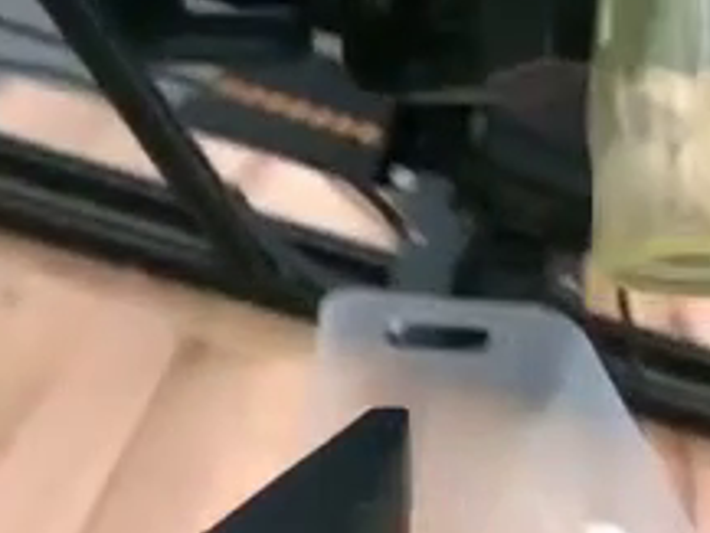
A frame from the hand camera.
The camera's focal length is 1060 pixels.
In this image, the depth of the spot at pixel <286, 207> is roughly 713mm.
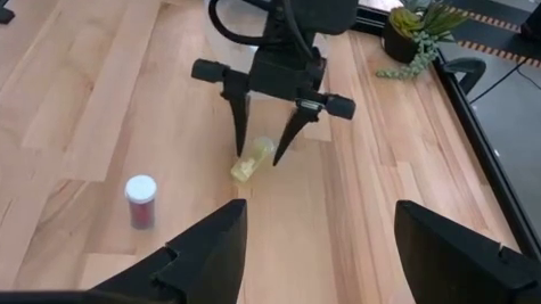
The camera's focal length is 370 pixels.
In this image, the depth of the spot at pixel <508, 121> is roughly 2176mm.
